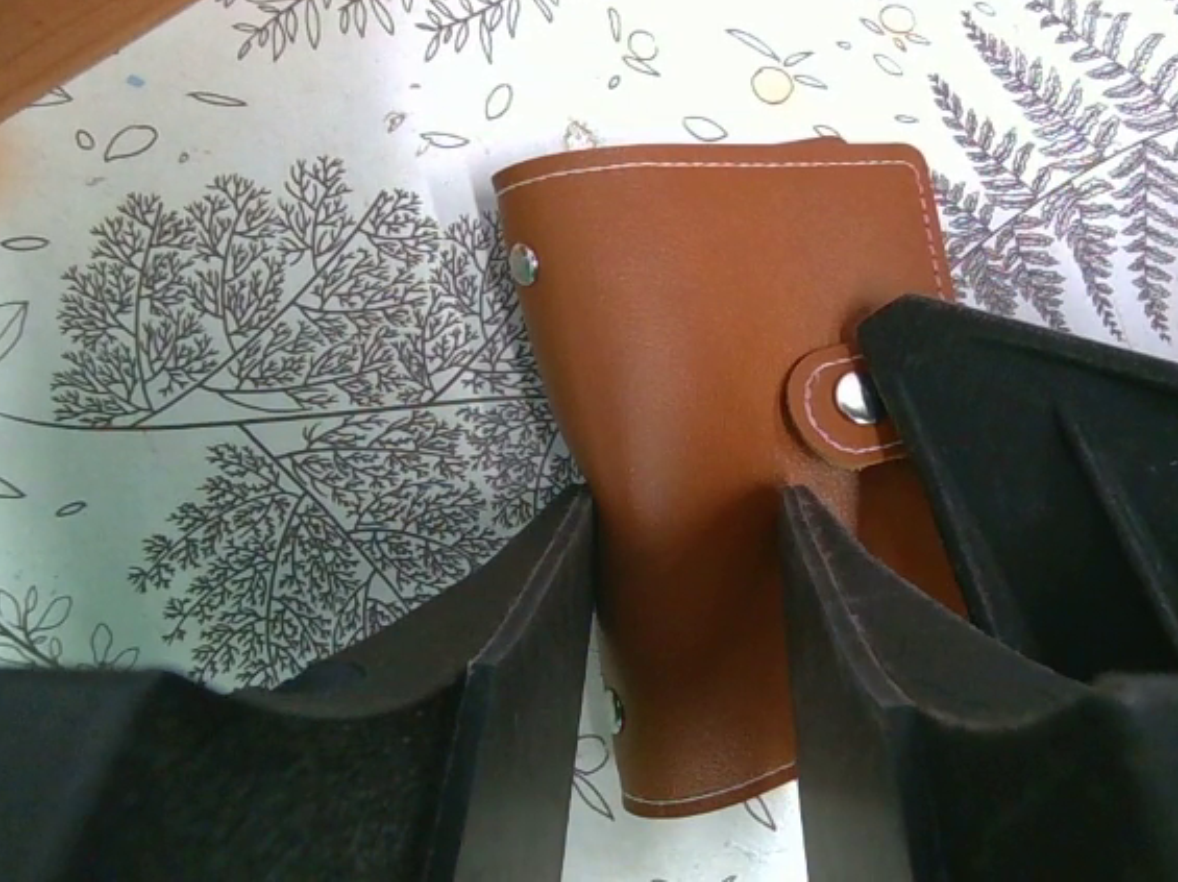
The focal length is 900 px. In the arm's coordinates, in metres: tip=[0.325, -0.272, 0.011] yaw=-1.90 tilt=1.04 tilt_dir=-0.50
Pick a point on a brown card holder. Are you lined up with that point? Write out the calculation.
Brown card holder: pixel (716, 255)
Spot straight below the gripper: (691, 503)
Gap right in the image ≈ 0.001 m
Gap up in the image ≈ 0.040 m
Image right, in the arm's axes = (cos(yaw), sin(yaw)) = (cos(-1.90), sin(-1.90)) = (-0.323, -0.946)
Image up, in the arm's axes = (-sin(yaw), cos(yaw)) = (0.946, -0.323)
Move = gap right × image right + gap up × image up = 0.001 × (-0.323, -0.946) + 0.040 × (0.946, -0.323) = (0.038, -0.014) m
New position = tip + move = (0.325, -0.272) + (0.038, -0.014) = (0.363, -0.286) m
Distance to move = √(0.038² + (-0.014)²) = 0.040 m
Lined up (within 0.02 m)? 0.040 ≥ 0.02, so no
